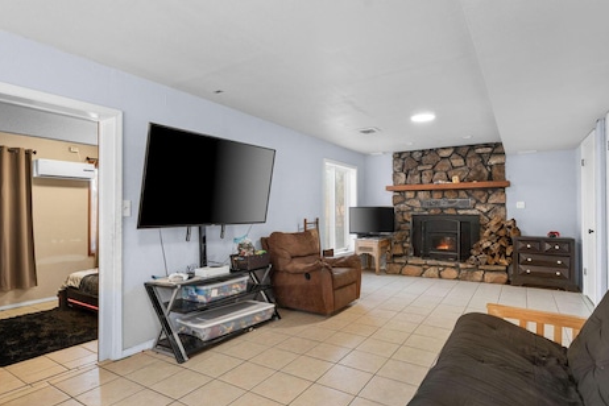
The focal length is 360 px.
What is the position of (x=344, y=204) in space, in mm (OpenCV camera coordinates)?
(790, 44, 6857)

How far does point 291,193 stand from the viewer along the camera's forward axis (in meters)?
4.90

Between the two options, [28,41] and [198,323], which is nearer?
[28,41]

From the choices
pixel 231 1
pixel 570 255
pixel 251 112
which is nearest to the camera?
pixel 231 1

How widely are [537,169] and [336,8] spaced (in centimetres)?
525

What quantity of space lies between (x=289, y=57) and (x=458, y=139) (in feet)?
12.4

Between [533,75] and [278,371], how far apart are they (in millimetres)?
2747

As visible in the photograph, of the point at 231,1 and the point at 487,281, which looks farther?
the point at 487,281

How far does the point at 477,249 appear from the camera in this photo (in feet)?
19.2

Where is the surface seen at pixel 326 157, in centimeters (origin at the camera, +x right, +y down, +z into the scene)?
(36, -72, 569)

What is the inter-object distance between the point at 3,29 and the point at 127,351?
2.41 meters

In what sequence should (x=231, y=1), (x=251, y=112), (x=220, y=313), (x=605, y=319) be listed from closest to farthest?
(x=605, y=319)
(x=231, y=1)
(x=220, y=313)
(x=251, y=112)

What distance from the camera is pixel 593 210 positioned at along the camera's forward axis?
3.99 m

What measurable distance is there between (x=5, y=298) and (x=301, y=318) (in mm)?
3579

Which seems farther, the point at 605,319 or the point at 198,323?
the point at 198,323

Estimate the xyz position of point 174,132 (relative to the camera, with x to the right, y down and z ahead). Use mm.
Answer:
(-1050, -571, 2945)

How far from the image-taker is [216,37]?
2.33m

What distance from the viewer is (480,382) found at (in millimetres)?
1386

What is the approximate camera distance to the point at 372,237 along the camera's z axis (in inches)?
256

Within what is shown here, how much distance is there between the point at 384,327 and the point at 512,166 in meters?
4.03

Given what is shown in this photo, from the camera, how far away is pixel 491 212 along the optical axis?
602cm

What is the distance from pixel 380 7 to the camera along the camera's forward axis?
6.32 ft

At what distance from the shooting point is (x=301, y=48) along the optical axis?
244 cm
